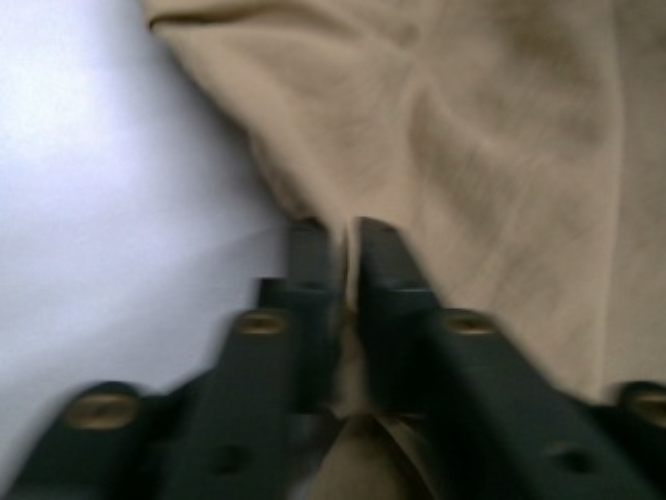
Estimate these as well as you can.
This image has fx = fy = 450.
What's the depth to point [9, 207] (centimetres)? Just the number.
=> 10.0
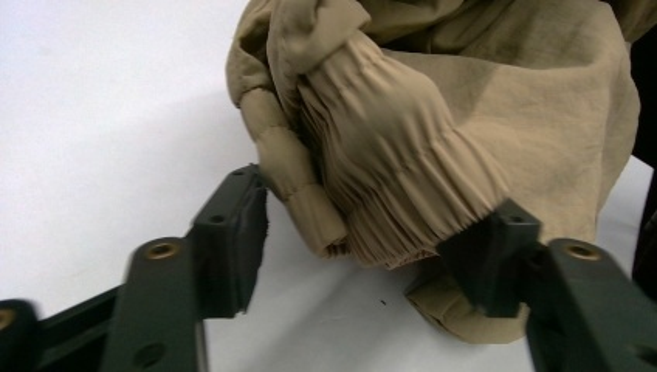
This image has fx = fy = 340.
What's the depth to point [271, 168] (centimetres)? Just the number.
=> 9.0
